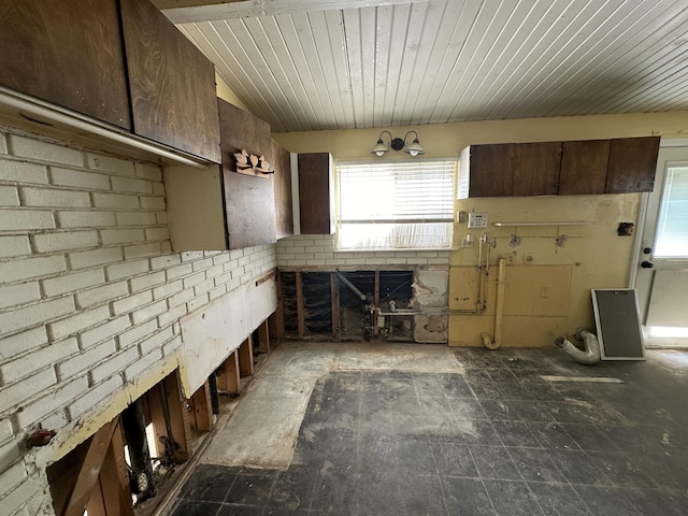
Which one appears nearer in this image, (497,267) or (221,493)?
(221,493)

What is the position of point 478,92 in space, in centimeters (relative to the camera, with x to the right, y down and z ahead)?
(121, -148, 239)

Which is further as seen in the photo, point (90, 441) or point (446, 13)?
point (446, 13)

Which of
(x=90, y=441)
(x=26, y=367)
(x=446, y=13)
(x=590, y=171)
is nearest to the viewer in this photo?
(x=26, y=367)

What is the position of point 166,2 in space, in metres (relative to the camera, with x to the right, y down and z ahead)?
(-0.82, -1.18, 1.23)

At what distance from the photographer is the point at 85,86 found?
75 centimetres

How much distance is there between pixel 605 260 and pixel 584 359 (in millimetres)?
1200

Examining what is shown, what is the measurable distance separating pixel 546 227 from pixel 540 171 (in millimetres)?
703

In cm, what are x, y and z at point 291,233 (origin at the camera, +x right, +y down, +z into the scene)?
(-56, -26, 285)

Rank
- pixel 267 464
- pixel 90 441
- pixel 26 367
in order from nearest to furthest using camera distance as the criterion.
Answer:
pixel 26 367 → pixel 90 441 → pixel 267 464

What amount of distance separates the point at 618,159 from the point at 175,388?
4390mm

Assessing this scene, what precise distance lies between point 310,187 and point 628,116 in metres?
3.52

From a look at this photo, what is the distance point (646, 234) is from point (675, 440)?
2224 millimetres

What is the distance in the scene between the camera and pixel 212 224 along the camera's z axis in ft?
4.80

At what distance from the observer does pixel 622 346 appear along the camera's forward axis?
118 inches

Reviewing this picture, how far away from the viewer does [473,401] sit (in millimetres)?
2326

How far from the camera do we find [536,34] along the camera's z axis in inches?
64.1

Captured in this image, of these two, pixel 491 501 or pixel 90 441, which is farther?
pixel 491 501

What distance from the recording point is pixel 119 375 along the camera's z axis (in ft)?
4.18

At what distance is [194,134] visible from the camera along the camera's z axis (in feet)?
3.94

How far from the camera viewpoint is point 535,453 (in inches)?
71.3

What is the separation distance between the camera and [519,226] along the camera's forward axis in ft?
10.3

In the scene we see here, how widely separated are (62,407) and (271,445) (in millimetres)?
1316
